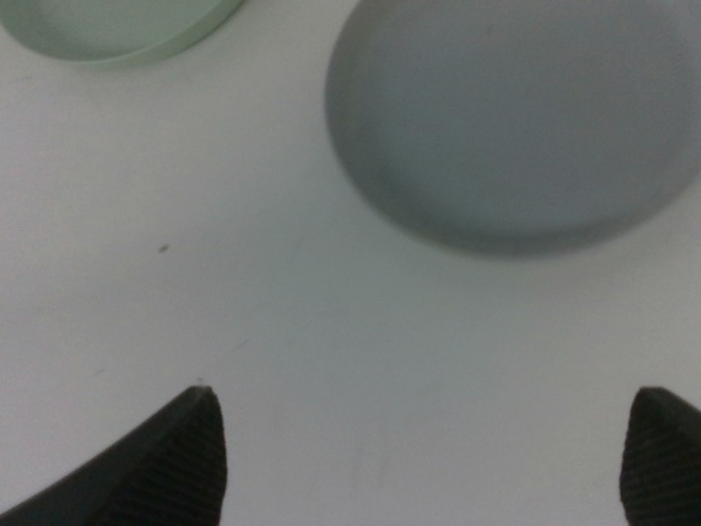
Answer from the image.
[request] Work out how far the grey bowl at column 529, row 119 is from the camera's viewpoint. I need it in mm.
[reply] approx. 311mm
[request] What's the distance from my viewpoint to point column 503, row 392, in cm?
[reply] approx. 27.3cm
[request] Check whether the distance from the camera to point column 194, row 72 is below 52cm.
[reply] yes
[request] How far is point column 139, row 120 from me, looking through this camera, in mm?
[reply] approx. 377mm
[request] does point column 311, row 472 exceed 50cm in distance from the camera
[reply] no
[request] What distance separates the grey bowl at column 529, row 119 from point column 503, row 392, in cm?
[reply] approx. 13.0cm
